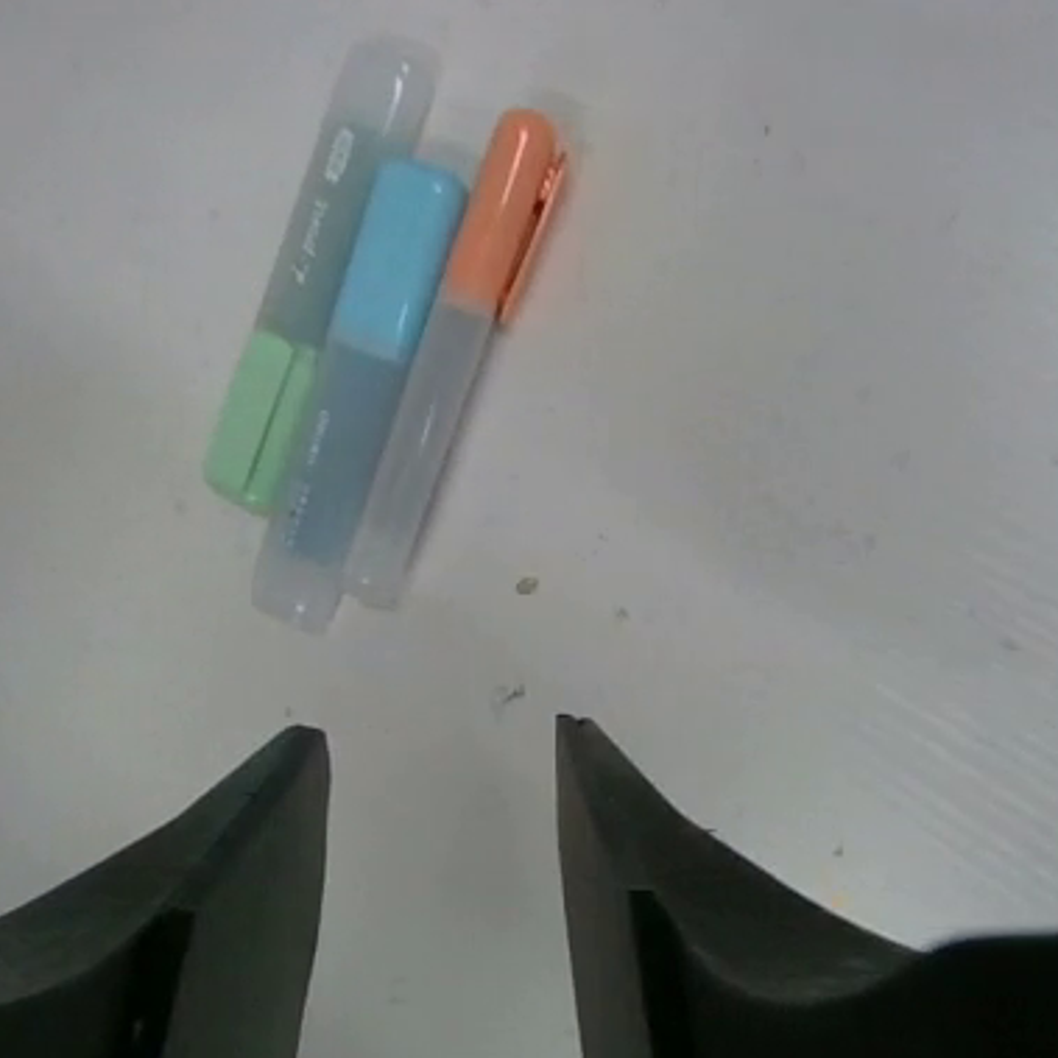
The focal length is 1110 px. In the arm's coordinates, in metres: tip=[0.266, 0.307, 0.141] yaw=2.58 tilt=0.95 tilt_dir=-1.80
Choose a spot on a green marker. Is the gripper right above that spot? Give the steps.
Green marker: pixel (378, 107)
Going straight down, the gripper lands at: (663, 686)
Error right in the picture ≈ -0.063 m
Error up in the picture ≈ 0.138 m
Picture right, in the arm's axes = (cos(yaw), sin(yaw)) = (cos(2.58), sin(2.58)) = (-0.846, 0.533)
Picture up, in the arm's axes = (-sin(yaw), cos(yaw)) = (-0.533, -0.846)
Move = error right · picture right + error up · picture up = -0.063 · (-0.846, 0.533) + 0.138 · (-0.533, -0.846) = (-0.020, -0.150) m
Goal = tip + move = (0.266, 0.307) + (-0.020, -0.150) = (0.246, 0.157) m
Distance to move = √((-0.020)² + (-0.150)²) = 0.151 m
Lined up (within 0.02 m)? 0.151 ≥ 0.02, so no
